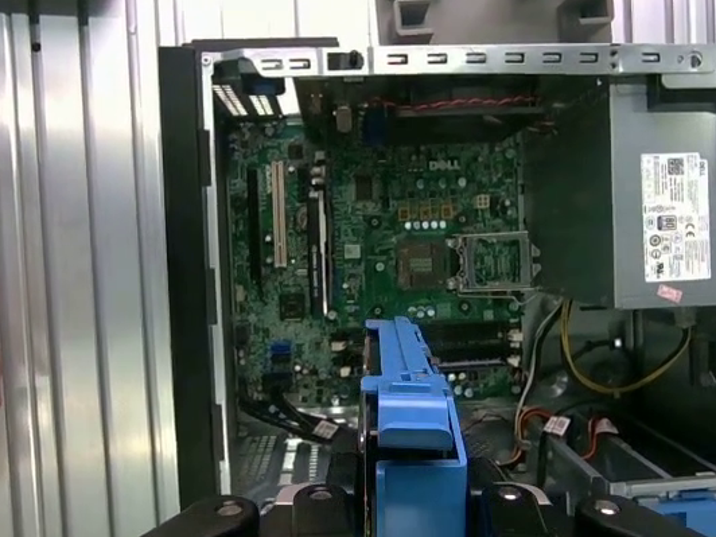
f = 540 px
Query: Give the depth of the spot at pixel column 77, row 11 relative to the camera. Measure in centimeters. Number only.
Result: 44.9
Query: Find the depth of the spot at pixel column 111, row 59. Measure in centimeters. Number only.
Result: 45.3
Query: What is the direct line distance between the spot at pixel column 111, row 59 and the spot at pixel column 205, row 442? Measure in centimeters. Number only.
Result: 34.0
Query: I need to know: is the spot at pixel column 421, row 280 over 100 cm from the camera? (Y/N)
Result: N
